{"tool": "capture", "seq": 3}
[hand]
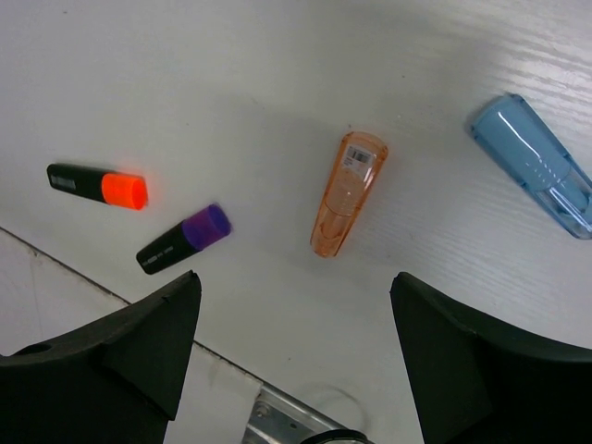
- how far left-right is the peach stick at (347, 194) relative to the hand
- right 3.0 cm
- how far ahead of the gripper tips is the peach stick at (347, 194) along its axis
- 7.6 cm
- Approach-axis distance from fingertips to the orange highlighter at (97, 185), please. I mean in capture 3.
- 13.9 cm
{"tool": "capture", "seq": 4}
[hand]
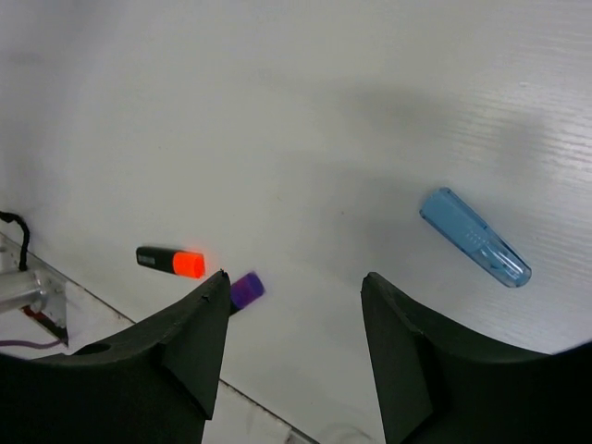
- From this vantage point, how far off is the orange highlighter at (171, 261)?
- 40.4 cm
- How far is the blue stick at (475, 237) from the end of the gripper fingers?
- 15.4 cm
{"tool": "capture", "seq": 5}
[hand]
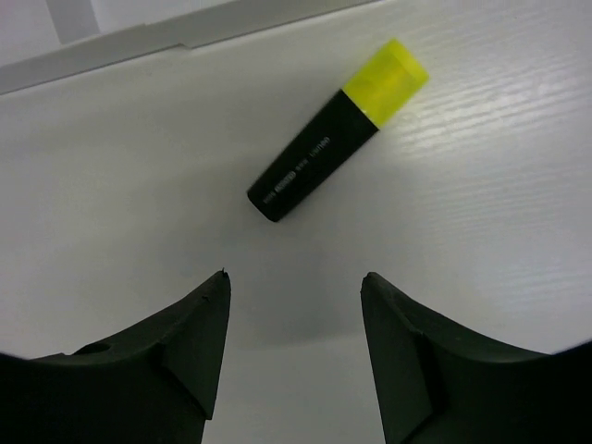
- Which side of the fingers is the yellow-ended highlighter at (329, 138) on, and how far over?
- right 1.7 cm
